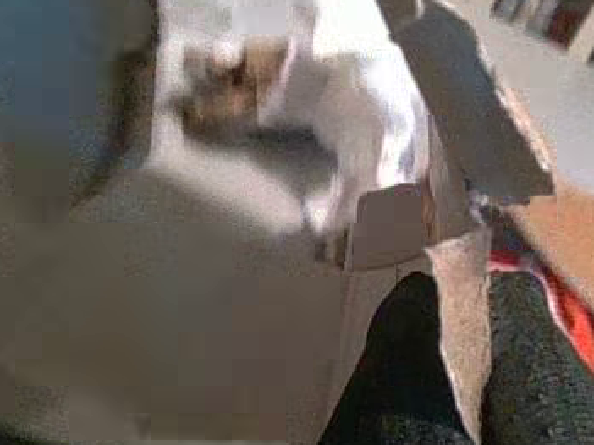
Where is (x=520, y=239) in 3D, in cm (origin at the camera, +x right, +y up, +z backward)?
(8.0, -0.6, -23.6)

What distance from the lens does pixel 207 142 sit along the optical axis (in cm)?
24.5

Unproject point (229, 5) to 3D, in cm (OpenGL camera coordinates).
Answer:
(-3.1, 10.4, -33.9)

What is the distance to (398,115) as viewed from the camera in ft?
0.696

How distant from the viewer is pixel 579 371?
0.212ft

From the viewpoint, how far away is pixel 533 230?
0.230m

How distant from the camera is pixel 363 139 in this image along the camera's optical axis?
220 mm

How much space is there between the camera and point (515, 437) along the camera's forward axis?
5.8 centimetres

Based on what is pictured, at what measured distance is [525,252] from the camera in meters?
0.235

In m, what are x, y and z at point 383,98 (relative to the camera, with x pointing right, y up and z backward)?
(0.028, 0.039, -0.217)

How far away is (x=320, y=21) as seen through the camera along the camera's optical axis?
0.769ft

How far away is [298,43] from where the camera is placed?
23.6 cm
